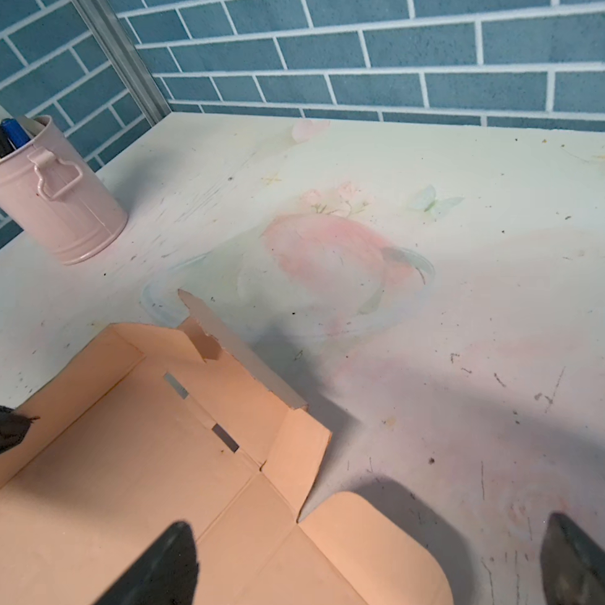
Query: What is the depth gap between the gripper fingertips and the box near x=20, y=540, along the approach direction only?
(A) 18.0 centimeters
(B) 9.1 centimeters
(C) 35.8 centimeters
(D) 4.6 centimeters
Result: B
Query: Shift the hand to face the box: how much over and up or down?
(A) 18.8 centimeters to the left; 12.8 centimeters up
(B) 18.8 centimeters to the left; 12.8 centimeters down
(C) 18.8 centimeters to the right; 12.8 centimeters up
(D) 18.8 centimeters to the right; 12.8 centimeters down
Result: B
